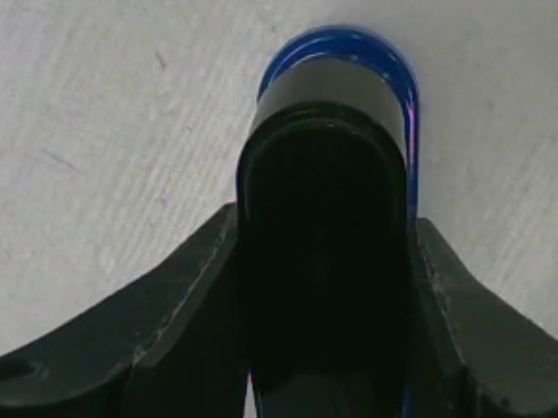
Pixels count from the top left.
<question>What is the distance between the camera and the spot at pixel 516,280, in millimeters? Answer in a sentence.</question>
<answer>The distance from the camera to the spot at pixel 516,280 is 190 mm.</answer>
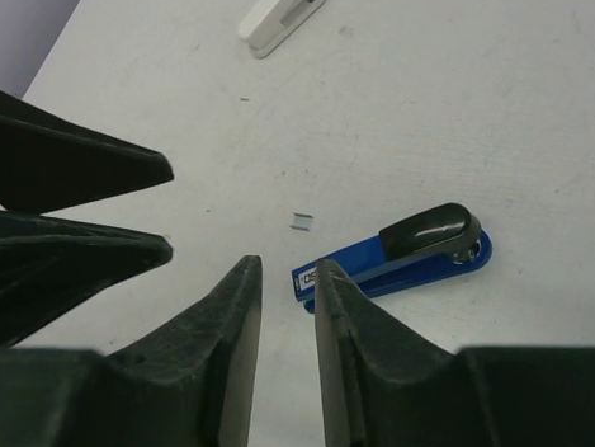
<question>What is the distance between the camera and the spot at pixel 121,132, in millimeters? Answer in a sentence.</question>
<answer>The distance from the camera to the spot at pixel 121,132 is 598 mm.</answer>
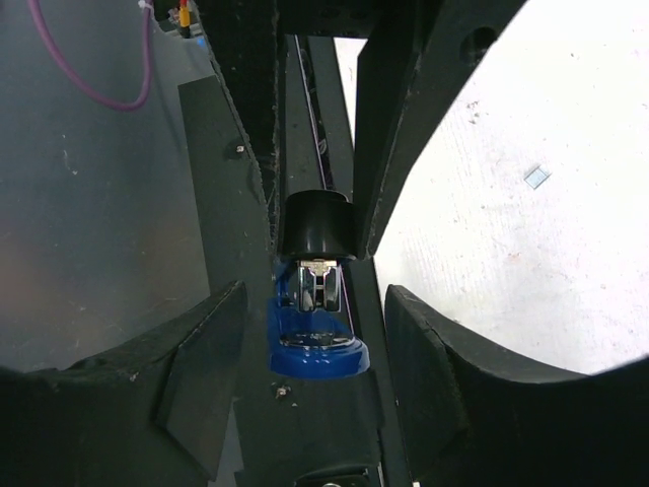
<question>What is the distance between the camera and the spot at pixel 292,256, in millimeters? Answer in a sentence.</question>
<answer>The distance from the camera to the spot at pixel 292,256 is 141 mm.</answer>
